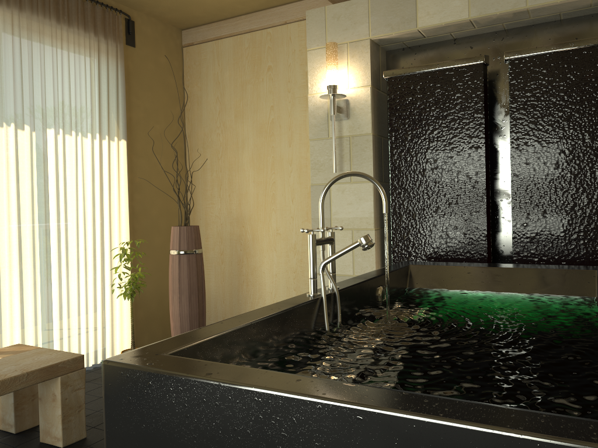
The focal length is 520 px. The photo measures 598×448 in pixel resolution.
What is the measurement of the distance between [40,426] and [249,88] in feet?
9.20

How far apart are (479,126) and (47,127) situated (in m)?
2.70

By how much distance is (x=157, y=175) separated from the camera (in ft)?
13.9

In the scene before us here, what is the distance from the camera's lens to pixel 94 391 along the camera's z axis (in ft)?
10.3

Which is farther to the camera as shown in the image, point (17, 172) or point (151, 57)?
point (151, 57)

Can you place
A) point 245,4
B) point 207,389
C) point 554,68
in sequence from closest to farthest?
point 207,389 → point 554,68 → point 245,4

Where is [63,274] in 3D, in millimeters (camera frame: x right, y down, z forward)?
(-1559, 387, 3434)

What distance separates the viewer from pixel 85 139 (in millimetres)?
3574

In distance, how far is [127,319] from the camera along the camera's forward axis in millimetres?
3882

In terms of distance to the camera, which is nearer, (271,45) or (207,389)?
(207,389)

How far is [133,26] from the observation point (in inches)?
159

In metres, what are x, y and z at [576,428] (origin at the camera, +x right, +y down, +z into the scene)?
(0.39, 0.30, 0.73)

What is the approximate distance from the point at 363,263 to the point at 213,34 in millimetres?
2358

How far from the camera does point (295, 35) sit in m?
3.97

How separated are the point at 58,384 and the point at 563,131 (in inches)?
113

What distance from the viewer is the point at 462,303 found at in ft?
7.41

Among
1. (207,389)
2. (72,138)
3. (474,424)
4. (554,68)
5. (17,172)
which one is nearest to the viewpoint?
(474,424)

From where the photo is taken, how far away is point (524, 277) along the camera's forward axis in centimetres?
251

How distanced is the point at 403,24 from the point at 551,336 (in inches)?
87.5

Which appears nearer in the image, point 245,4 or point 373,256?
point 373,256

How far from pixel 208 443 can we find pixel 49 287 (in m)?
2.72

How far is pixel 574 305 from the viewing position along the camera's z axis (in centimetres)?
215

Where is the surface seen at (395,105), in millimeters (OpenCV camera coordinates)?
(609, -704, 3285)
